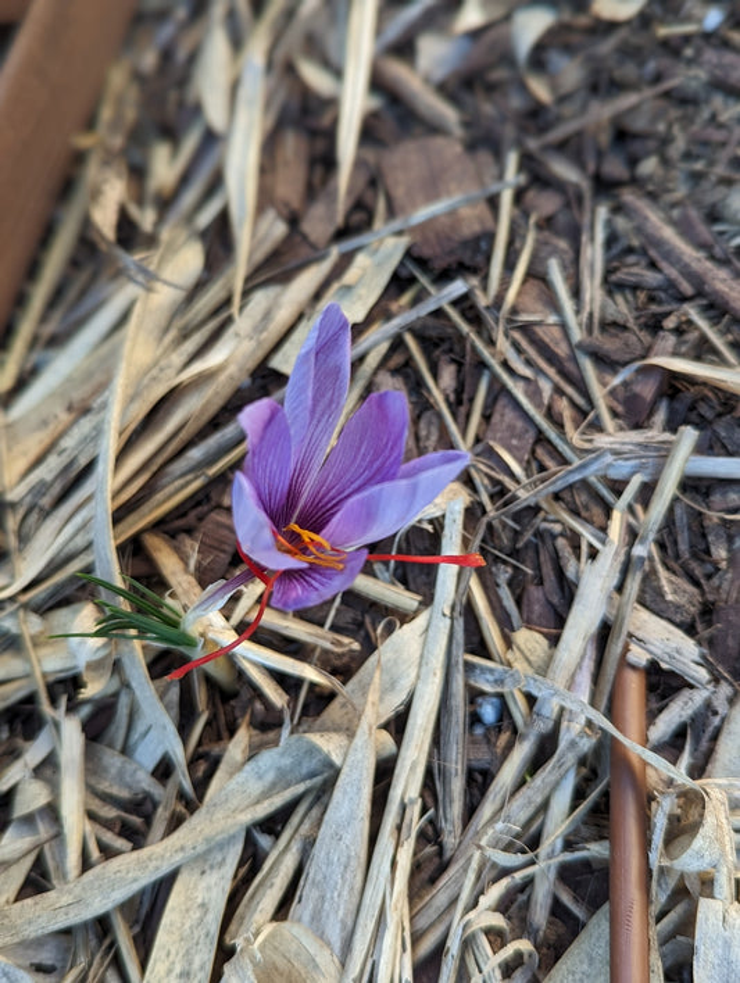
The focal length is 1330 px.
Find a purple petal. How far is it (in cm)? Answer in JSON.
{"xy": [317, 396], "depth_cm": 28.0}
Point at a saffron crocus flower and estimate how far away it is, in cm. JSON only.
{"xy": [325, 479], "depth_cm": 28.5}
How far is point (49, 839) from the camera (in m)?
0.306
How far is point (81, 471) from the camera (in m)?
0.343
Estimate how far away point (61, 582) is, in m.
0.327
